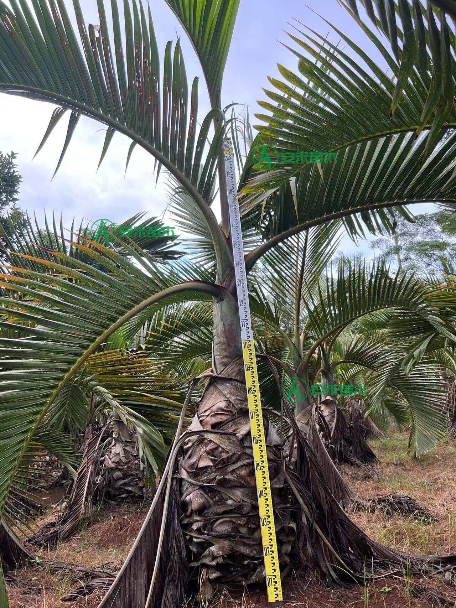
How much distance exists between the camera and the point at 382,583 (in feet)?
5.84

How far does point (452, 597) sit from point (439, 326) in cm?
140

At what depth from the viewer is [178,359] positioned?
2791 mm

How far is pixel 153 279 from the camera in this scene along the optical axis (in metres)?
1.81

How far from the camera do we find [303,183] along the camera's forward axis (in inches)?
73.8

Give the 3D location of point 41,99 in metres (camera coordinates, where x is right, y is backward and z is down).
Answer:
(-0.76, -1.67, -0.83)

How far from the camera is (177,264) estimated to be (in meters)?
2.31

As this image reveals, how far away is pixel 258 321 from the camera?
345 centimetres

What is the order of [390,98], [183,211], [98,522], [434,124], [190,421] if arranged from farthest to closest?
1. [98,522]
2. [183,211]
3. [190,421]
4. [390,98]
5. [434,124]

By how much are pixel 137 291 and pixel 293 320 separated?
185 centimetres

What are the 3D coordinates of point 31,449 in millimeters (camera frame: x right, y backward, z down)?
(-1101, -2305, 813)

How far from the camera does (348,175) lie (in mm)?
1842

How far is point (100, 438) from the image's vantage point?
3.93 m

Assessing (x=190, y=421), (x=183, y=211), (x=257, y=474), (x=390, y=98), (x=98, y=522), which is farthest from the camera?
(x=98, y=522)

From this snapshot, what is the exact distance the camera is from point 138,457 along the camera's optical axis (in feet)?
14.2

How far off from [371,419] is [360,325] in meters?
4.60

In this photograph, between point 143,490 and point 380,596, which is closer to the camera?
point 380,596

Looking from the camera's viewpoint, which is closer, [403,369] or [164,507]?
[164,507]

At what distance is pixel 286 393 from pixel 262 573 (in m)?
1.42

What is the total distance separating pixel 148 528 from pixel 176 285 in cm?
102

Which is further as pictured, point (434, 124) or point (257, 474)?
point (257, 474)

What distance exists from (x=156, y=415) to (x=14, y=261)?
1669 mm

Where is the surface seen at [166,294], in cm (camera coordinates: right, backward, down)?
(-26, -176, -4)
